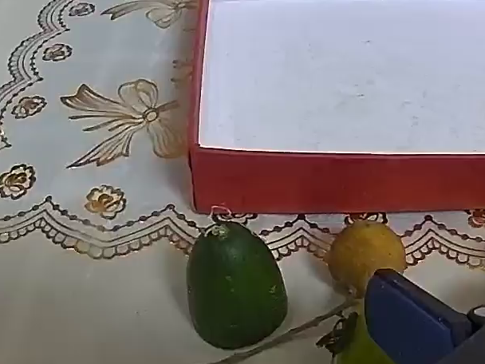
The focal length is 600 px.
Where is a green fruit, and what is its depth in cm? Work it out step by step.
Position in the image: (238, 302)
Opposite edges: (187, 295), (279, 272)
Size in the image = √((279 - 187)² + (295 - 272)²) = 95 px
True size ≈ 3.0 cm
Depth = focal length × true size / size in the image = 600 × 3.0 / 95 = 18.9 cm
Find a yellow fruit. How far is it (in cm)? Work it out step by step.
Position in the image: (366, 248)
Opposite edges: (330, 274), (397, 234)
Size in the image = √((397 - 330)² + (274 - 234)²) = 78 px
True size ≈ 2.7 cm
Depth = focal length × true size / size in the image = 600 × 2.7 / 78 = 20.8 cm
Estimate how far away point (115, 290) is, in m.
0.21
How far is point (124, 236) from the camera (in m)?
0.23
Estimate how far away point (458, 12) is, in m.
0.34
